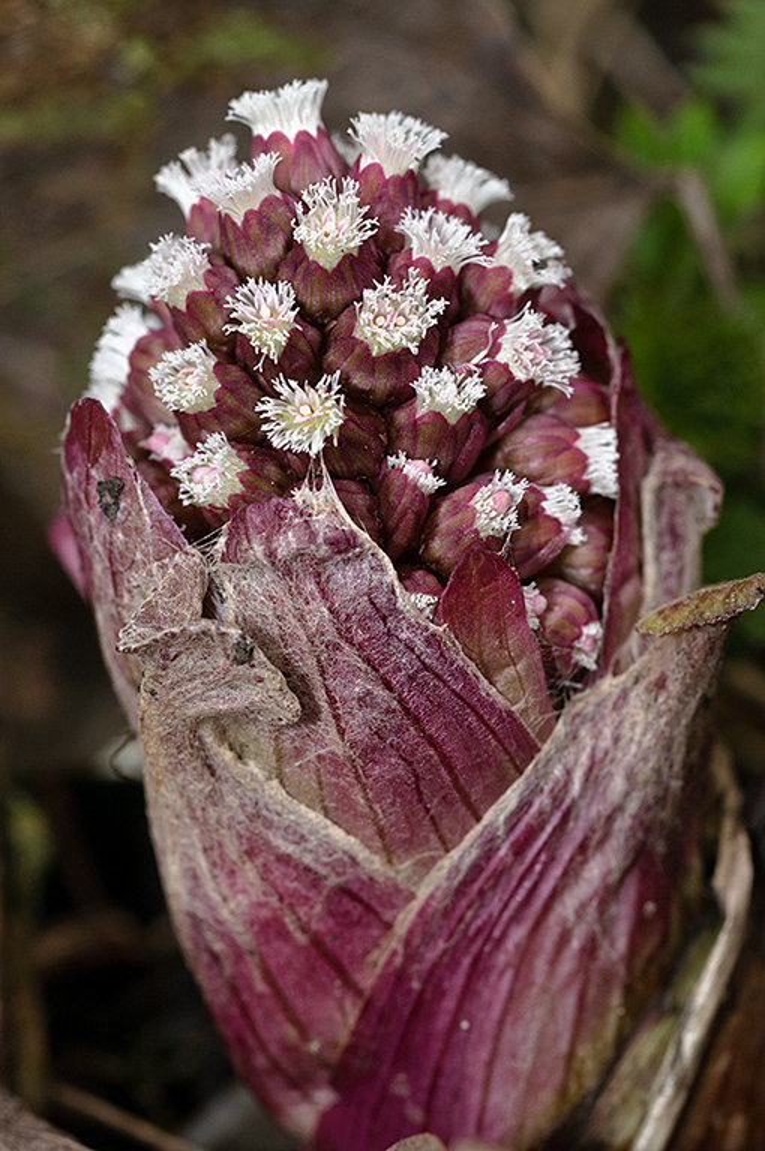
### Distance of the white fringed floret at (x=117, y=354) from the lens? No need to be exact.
approximately 6 inches

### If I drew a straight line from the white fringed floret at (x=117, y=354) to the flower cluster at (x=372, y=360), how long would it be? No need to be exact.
approximately 1 inch

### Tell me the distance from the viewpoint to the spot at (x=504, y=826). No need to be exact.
approximately 5 inches

